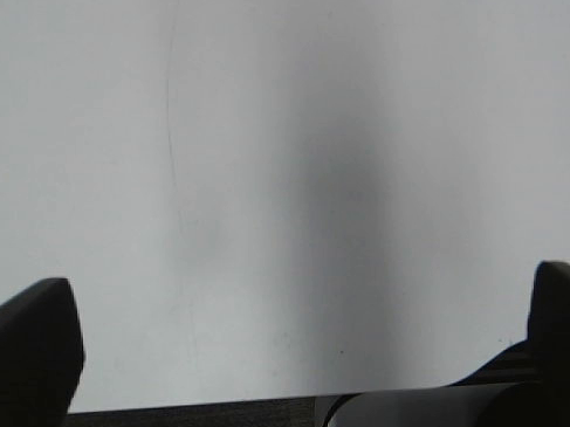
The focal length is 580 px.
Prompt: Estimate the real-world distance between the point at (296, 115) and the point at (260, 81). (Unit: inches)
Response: It's about 1.0 inches.

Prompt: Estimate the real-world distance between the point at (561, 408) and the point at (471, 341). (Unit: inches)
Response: It's about 8.1 inches.

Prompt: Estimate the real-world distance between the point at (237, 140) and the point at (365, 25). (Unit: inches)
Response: It's about 3.7 inches.

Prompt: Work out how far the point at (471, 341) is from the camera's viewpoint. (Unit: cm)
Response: 30.9 centimeters.

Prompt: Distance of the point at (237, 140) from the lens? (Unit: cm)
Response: Maybe 30.4 centimeters.

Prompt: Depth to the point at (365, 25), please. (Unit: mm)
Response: 306 millimeters, roughly.

